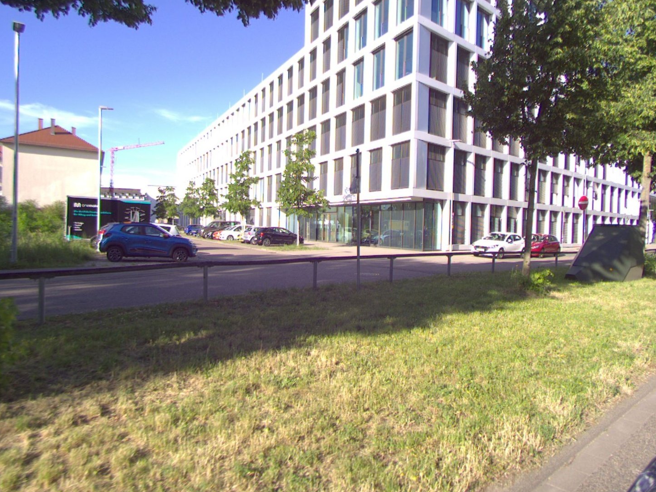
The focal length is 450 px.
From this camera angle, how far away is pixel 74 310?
260 inches

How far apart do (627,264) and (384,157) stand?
60.4 feet

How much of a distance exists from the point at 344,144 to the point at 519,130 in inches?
1032

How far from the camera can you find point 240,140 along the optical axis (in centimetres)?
6049

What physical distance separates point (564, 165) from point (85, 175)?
64433mm

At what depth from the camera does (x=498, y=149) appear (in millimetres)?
34320

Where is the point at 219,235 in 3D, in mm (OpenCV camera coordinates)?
(-10418, -954, 42934)

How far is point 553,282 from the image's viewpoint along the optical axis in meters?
11.4

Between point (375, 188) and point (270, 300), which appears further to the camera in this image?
point (375, 188)

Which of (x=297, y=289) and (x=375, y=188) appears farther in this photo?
(x=375, y=188)

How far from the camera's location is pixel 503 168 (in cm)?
3581

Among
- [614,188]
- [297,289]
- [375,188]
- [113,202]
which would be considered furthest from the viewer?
[614,188]

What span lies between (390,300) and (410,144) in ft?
70.8

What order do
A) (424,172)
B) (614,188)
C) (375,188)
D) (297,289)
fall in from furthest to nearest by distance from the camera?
(614,188) → (375,188) → (424,172) → (297,289)

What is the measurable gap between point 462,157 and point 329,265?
18870 mm

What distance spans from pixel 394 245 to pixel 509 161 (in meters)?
12.0

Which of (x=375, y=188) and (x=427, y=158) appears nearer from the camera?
(x=427, y=158)

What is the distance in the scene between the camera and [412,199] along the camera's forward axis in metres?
30.1

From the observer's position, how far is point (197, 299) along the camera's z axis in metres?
7.62

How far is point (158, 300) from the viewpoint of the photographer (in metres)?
7.95

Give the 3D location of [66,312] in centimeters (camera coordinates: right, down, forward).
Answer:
(-388, 95, 658)

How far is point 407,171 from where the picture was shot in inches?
1125

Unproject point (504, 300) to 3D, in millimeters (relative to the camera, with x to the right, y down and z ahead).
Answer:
(3273, 968, 8625)
